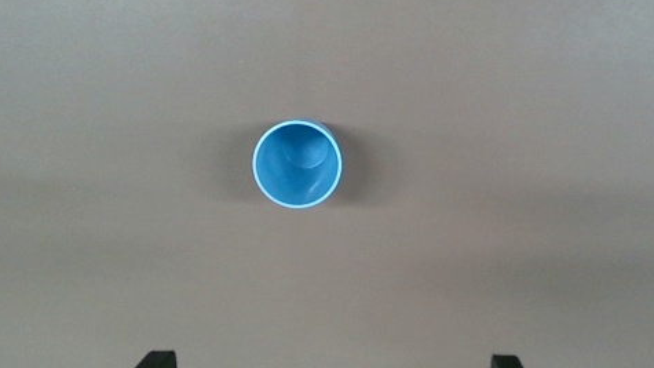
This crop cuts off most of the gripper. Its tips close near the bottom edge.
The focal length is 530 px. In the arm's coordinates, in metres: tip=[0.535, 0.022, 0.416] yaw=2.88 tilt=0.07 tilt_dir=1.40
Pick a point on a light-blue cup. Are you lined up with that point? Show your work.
Light-blue cup: pixel (298, 159)
Where the gripper would land: (357, 157)
Offset right in the picture ≈ -0.064 m
Offset up in the picture ≈ -0.002 m
Picture right, in the arm's axes = (cos(yaw), sin(yaw)) = (cos(2.88), sin(2.88)) = (-0.966, 0.259)
Picture up, in the arm's axes = (-sin(yaw), cos(yaw)) = (-0.259, -0.966)
Move = offset right × picture right + offset up × picture up = -0.064 × (-0.966, 0.259) + (-0.002) × (-0.259, -0.966) = (0.062, -0.015) m
Target = tip + move = (0.535, 0.022) + (0.062, -0.015) = (0.597, 0.007) m
Distance to move = √(0.062² + (-0.015)²) = 0.064 m
Lined up (within 0.02 m)? 0.064 ≥ 0.02, so no
